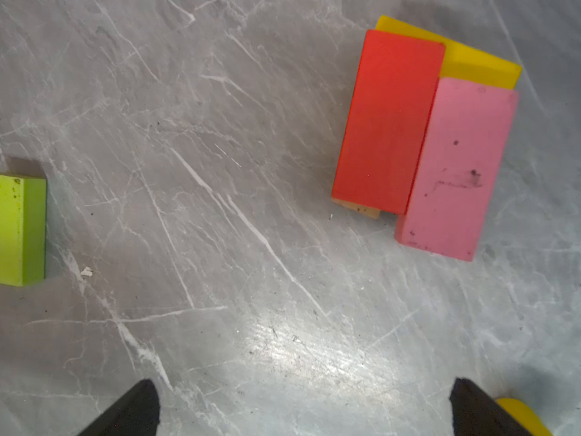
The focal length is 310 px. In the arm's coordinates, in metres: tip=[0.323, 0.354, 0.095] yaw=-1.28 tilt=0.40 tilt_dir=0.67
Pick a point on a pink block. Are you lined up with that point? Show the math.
Pink block: at (439, 226)
Spot straight below the gripper: (322, 303)
Error right in the picture ≈ 0.048 m
Error up in the picture ≈ 0.046 m
Picture right, in the arm's axes = (cos(yaw), sin(yaw)) = (cos(-1.28), sin(-1.28)) = (0.287, -0.958)
Picture up, in the arm's axes = (-sin(yaw), cos(yaw)) = (0.958, 0.287)
Move = error right × picture right + error up × picture up = 0.048 × (0.287, -0.958) + 0.046 × (0.958, 0.287) = (0.058, -0.033) m
Target = tip + move = (0.323, 0.354) + (0.058, -0.033) = (0.381, 0.321) m
Distance to move = √(0.058² + (-0.033)²) = 0.067 m
Lined up (within 0.02 m)? 0.067 ≥ 0.02, so no
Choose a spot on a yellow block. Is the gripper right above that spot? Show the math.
Yellow block: at (469, 63)
Spot straight below the gripper: (322, 303)
Error right in the picture ≈ 0.062 m
Error up in the picture ≈ 0.106 m
Picture right, in the arm's axes = (cos(yaw), sin(yaw)) = (cos(-1.28), sin(-1.28)) = (0.287, -0.958)
Picture up, in the arm's axes = (-sin(yaw), cos(yaw)) = (0.958, 0.287)
Move = error right × picture right + error up × picture up = 0.062 × (0.287, -0.958) + 0.106 × (0.958, 0.287) = (0.119, -0.029) m
Target = tip + move = (0.323, 0.354) + (0.119, -0.029) = (0.442, 0.325) m
Distance to move = √(0.119² + (-0.029)²) = 0.122 m
Lined up (within 0.02 m)? 0.122 ≥ 0.02, so no
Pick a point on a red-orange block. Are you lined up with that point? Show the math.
Red-orange block: at (400, 63)
Spot straight below the gripper: (322, 303)
Error right in the picture ≈ 0.033 m
Error up in the picture ≈ 0.102 m
Picture right, in the arm's axes = (cos(yaw), sin(yaw)) = (cos(-1.28), sin(-1.28)) = (0.287, -0.958)
Picture up, in the arm's axes = (-sin(yaw), cos(yaw)) = (0.958, 0.287)
Move = error right × picture right + error up × picture up = 0.033 × (0.287, -0.958) + 0.102 × (0.958, 0.287) = (0.107, -0.002) m
Target = tip + move = (0.323, 0.354) + (0.107, -0.002) = (0.430, 0.352) m
Distance to move = √(0.107² + (-0.002)²) = 0.107 m
Lined up (within 0.02 m)? 0.107 ≥ 0.02, so no
